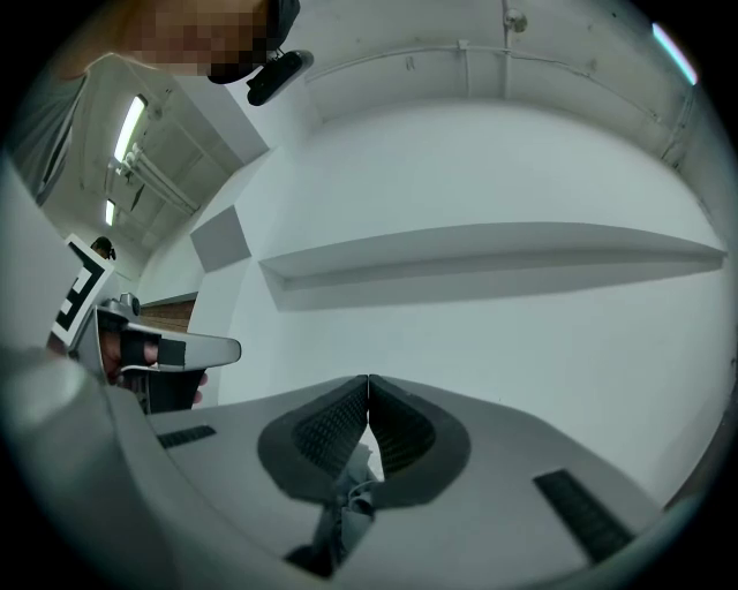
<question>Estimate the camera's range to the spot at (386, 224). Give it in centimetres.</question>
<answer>45.7 centimeters</answer>
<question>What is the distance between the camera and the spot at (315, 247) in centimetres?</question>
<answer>50.2 centimeters</answer>
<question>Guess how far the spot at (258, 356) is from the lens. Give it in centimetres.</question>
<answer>53.4 centimeters</answer>
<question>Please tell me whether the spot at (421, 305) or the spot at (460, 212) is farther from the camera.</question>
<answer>the spot at (421, 305)</answer>
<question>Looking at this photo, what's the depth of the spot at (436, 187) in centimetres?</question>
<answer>46.7 centimeters</answer>
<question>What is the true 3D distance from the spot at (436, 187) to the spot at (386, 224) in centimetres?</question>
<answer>20.9 centimeters</answer>
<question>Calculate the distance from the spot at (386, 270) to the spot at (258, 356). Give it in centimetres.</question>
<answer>54.1 centimeters</answer>
